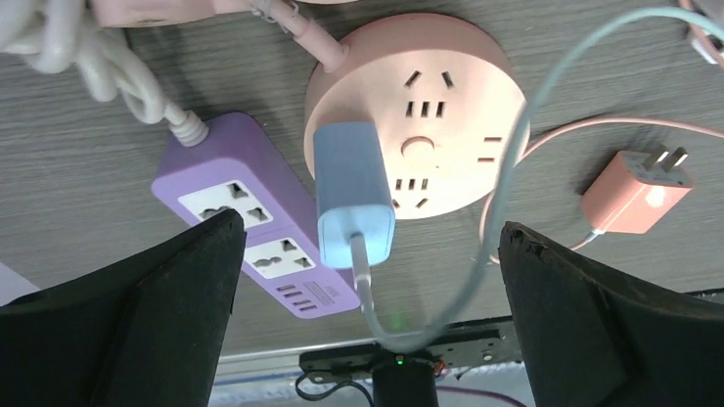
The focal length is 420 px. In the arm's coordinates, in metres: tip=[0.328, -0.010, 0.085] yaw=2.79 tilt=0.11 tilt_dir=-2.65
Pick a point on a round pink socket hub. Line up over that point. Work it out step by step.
Round pink socket hub: pixel (423, 79)
Where the gripper would land: (372, 225)
Error right in the image ≈ 0.023 m
Error up in the image ≈ 0.029 m
Image right, in the arm's axes = (cos(yaw), sin(yaw)) = (cos(2.79), sin(2.79)) = (-0.939, 0.344)
Image up, in the arm's axes = (-sin(yaw), cos(yaw)) = (-0.344, -0.939)
Move = error right * image right + error up * image up = 0.023 * (-0.939, 0.344) + 0.029 * (-0.344, -0.939) = (-0.032, -0.019) m
Goal = tip + move = (0.328, -0.010) + (-0.032, -0.019) = (0.296, -0.029) m
Length of the move = sqrt((-0.032)^2 + (-0.019)^2) = 0.037 m
Lined up to begin with (within 0.02 m)? 0.037 >= 0.02, so no
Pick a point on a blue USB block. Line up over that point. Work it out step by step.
Blue USB block: pixel (351, 176)
Where the gripper would land: (372, 225)
Error right in the image ≈ -0.006 m
Error up in the image ≈ 0.011 m
Image right, in the arm's axes = (cos(yaw), sin(yaw)) = (cos(2.79), sin(2.79)) = (-0.939, 0.344)
Image up, in the arm's axes = (-sin(yaw), cos(yaw)) = (-0.344, -0.939)
Move = error right * image right + error up * image up = -0.006 * (-0.939, 0.344) + 0.011 * (-0.344, -0.939) = (0.002, -0.012) m
Goal = tip + move = (0.328, -0.010) + (0.002, -0.012) = (0.330, -0.022) m
Length of the move = sqrt(0.002^2 + (-0.012)^2) = 0.012 m
Lined up to begin with (within 0.02 m)? 0.012 < 0.02, so yes
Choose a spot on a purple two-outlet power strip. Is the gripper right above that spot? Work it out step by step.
Purple two-outlet power strip: pixel (230, 172)
Where the gripper would land: (372, 225)
Error right in the image ≈ -0.061 m
Error up in the image ≈ -0.015 m (measured in the arm's xy plane; from this camera angle, the point appears above the landing spot)
Image right, in the arm's axes = (cos(yaw), sin(yaw)) = (cos(2.79), sin(2.79)) = (-0.939, 0.344)
Image up, in the arm's axes = (-sin(yaw), cos(yaw)) = (-0.344, -0.939)
Move = error right * image right + error up * image up = -0.061 * (-0.939, 0.344) + (-0.015) * (-0.344, -0.939) = (0.062, -0.007) m
Goal = tip + move = (0.328, -0.010) + (0.062, -0.007) = (0.390, -0.017) m
Length of the move = sqrt(0.062^2 + (-0.007)^2) = 0.062 m
Lined up (within 0.02 m)? 0.062 >= 0.02, so no
